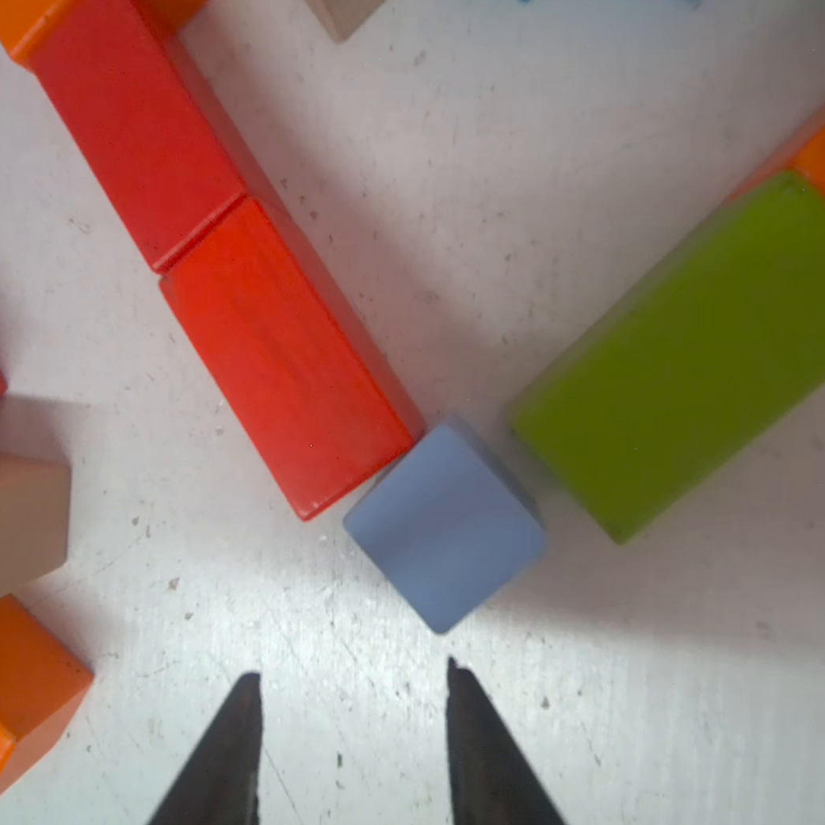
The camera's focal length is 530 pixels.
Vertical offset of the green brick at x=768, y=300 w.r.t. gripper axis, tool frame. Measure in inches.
In the wrist view, the vertical jog that puts the tool tip in line with the green brick at x=768, y=300 is 2.4 inches up.
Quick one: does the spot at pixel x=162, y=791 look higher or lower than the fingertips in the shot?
The spot at pixel x=162, y=791 is lower in the shot.
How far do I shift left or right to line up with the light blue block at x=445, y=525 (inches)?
Lining my fingers up with the light blue block at x=445, y=525 takes a sideways move of 0.6 inches right.
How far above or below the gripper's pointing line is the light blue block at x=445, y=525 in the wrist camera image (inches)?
The vertical component of the light blue block at x=445, y=525's offset from the gripper axis, in the wrist image, is 0.7 inches up.
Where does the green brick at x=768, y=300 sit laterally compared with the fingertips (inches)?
The left-right offset of the green brick at x=768, y=300 with respect to the end effector is 2.8 inches right.
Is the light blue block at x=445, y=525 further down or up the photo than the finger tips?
The light blue block at x=445, y=525 is further up in the photo.
